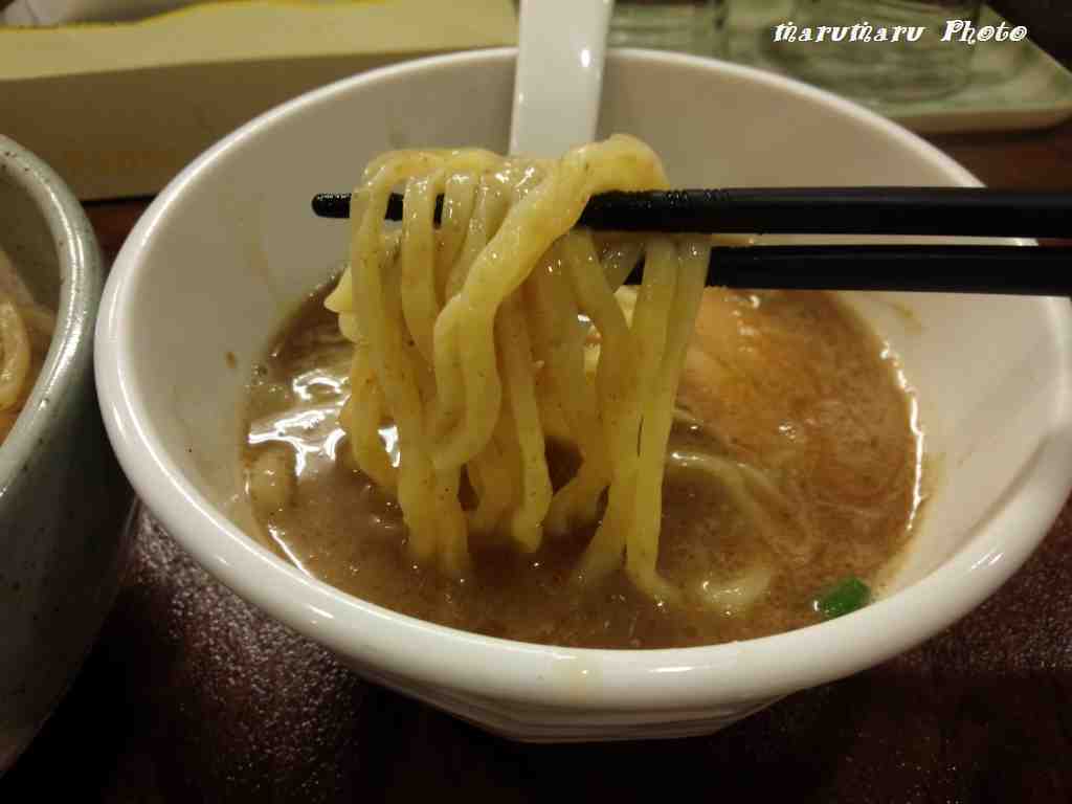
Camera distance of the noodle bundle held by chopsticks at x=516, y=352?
~18 centimeters
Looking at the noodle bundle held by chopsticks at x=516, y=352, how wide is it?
~5 centimeters
